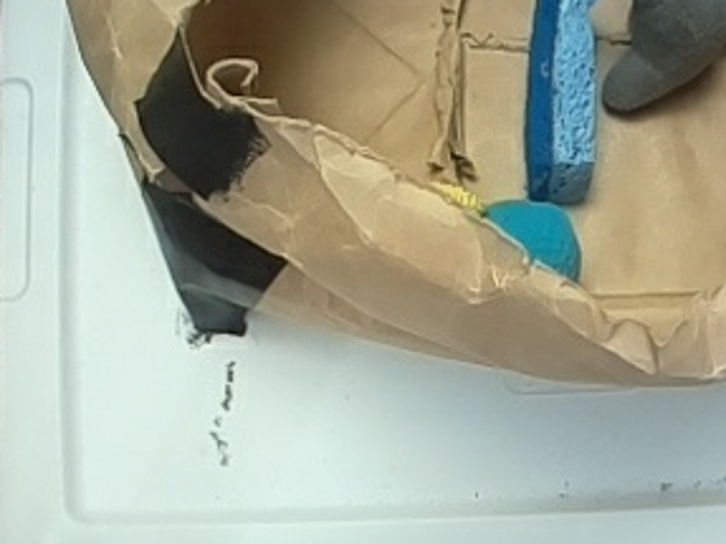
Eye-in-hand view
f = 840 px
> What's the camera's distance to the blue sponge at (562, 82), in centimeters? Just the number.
26.7
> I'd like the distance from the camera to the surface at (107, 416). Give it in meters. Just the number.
0.296
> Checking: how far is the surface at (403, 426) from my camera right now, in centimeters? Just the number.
28.0
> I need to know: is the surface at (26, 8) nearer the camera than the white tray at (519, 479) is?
nope
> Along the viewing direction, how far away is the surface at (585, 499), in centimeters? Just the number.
26.6
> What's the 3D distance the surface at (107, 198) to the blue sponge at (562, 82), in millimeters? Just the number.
165
